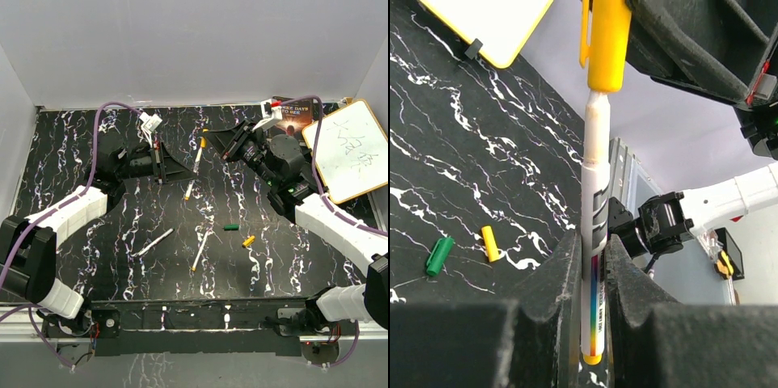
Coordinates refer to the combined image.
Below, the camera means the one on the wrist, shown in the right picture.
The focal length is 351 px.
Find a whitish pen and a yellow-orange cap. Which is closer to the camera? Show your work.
Whitish pen: at (595, 162), depth ≈ 11.6 cm
Yellow-orange cap: at (491, 243), depth ≈ 40.4 cm
Compare the depths: 11.6 < 40.4
Closer: whitish pen
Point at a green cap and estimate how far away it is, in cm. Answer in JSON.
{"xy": [439, 255], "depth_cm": 34.6}
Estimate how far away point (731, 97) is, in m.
0.152
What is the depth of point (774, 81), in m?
0.152
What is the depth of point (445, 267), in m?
0.356
